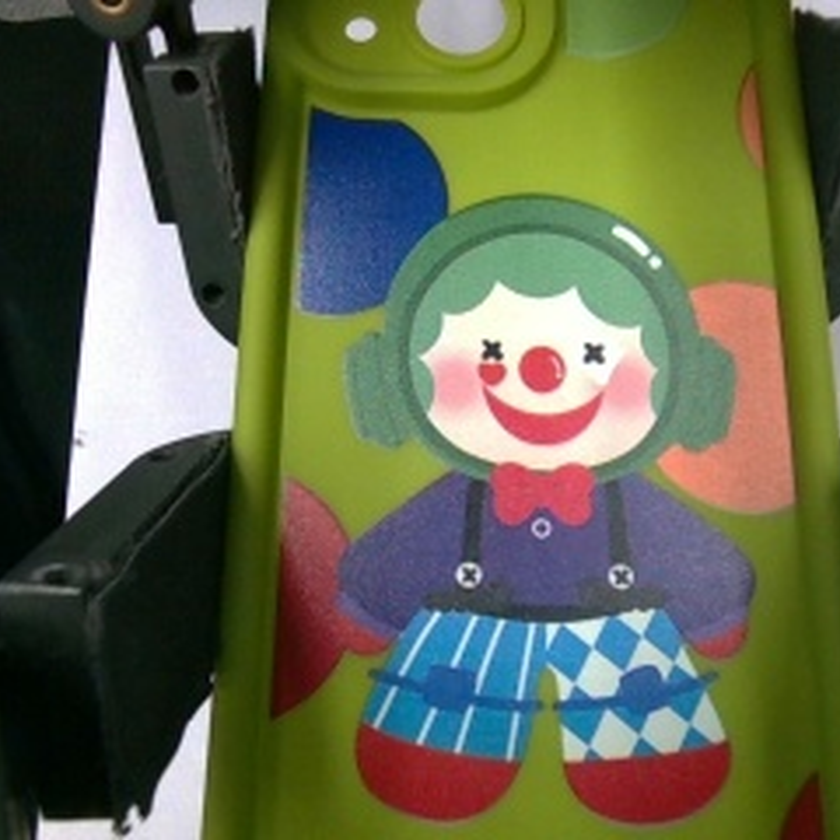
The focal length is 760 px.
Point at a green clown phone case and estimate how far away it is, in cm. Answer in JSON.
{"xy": [540, 610], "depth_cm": 8.1}
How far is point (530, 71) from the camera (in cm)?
9.3
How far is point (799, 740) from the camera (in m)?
0.079
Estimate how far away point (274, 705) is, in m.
0.079
